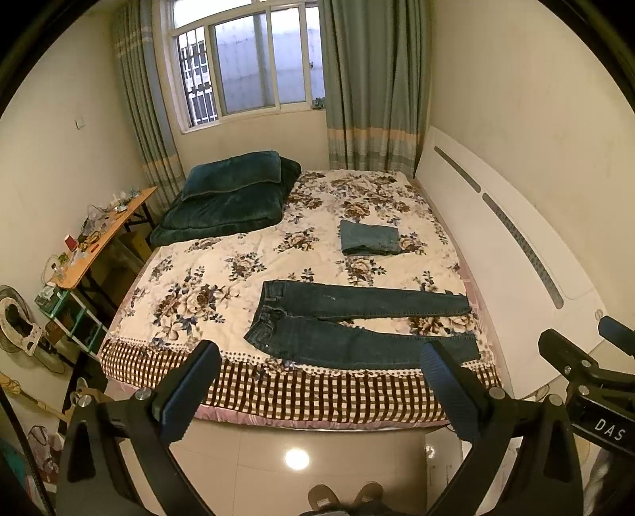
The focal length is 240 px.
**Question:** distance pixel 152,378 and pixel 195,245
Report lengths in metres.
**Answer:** roughly 0.765 meters

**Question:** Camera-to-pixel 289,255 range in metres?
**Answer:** roughly 1.121 meters

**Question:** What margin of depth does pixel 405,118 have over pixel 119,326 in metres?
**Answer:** roughly 0.666 meters

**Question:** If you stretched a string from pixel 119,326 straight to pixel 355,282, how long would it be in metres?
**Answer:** roughly 1.142 meters

